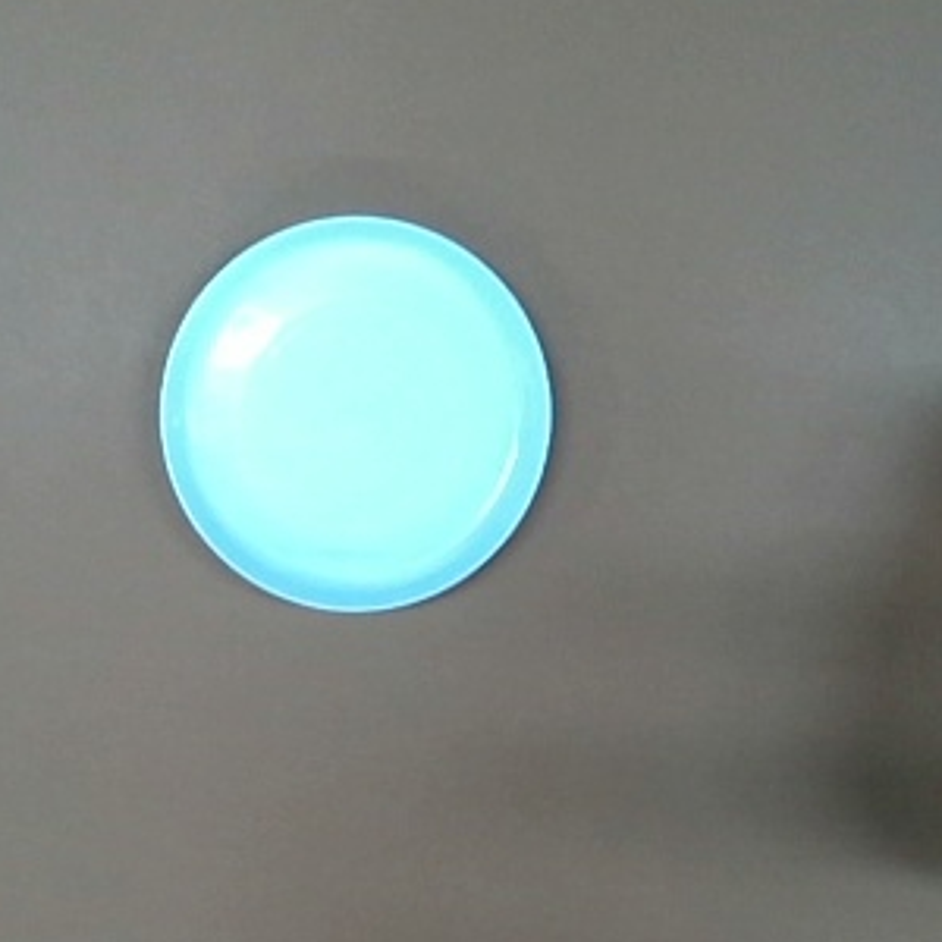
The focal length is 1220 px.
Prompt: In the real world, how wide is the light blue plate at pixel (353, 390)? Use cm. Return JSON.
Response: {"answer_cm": 18.5}

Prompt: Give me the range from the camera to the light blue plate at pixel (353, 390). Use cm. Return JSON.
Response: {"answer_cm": 58.4}

